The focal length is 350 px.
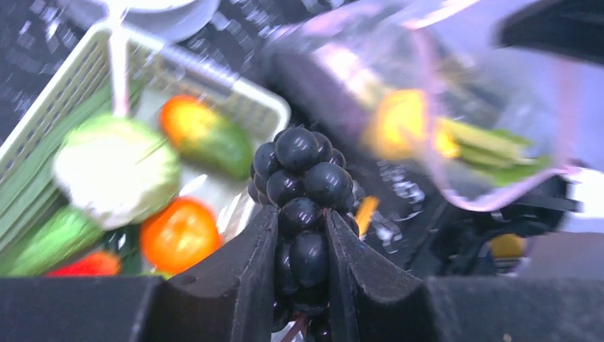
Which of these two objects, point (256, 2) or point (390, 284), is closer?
point (390, 284)

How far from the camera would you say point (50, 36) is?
15.89 inches

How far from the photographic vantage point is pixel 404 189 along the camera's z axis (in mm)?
504

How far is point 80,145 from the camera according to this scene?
26.9 centimetres

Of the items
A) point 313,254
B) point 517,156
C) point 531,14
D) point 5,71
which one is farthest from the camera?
point 5,71

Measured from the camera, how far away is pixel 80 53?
32.8cm

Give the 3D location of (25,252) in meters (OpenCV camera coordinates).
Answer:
(-0.240, 0.070, 0.300)

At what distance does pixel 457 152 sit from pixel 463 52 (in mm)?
104

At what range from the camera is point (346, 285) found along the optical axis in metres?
0.078

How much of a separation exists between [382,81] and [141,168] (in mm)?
229

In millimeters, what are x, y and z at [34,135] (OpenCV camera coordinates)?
(-238, -31, 309)

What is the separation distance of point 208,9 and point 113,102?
0.207m

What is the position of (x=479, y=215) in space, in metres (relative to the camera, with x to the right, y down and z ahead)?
(0.242, 0.061, 0.469)

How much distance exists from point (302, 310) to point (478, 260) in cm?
45.3

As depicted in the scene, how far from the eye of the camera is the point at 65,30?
0.411 m

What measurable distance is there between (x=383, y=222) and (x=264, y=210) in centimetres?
37.1

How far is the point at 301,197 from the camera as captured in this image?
145 mm

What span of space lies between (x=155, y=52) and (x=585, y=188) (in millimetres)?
481

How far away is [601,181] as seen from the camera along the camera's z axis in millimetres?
372

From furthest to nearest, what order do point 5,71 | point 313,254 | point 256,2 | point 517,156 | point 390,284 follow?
1. point 256,2
2. point 5,71
3. point 517,156
4. point 313,254
5. point 390,284

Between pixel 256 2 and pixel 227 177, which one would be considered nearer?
pixel 227 177

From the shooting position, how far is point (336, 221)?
12.2 cm
